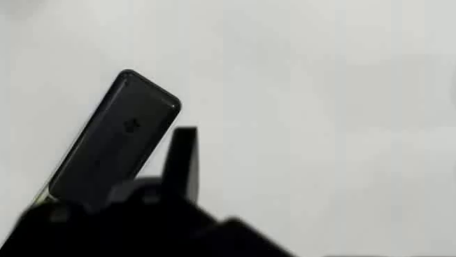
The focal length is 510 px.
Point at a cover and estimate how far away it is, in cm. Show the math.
Pixel: (120, 133)
Edge pixels: (84, 127), (141, 165)
Apparent span = √((141 − 84)² + (165 − 127)²) = 69 px
True span ≈ 8.3 cm
Distance = focal length × true span ÷ apparent span = 510 × 8.3 ÷ 69 = 61.3 cm
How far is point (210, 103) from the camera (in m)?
0.63
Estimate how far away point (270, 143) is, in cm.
64.6
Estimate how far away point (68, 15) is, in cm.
58.4
